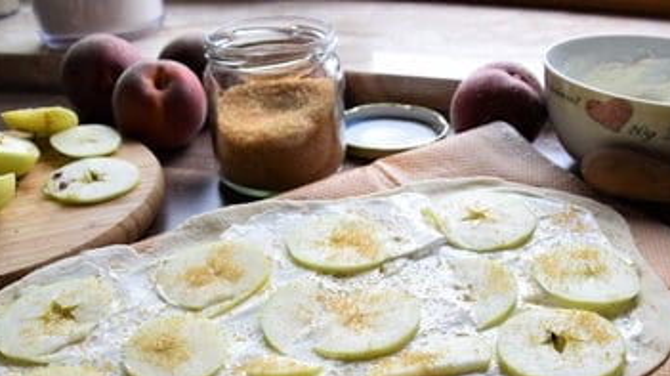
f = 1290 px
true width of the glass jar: 3.3 inches.
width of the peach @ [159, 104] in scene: 2.5 inches.
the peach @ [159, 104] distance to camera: 34.0 inches.
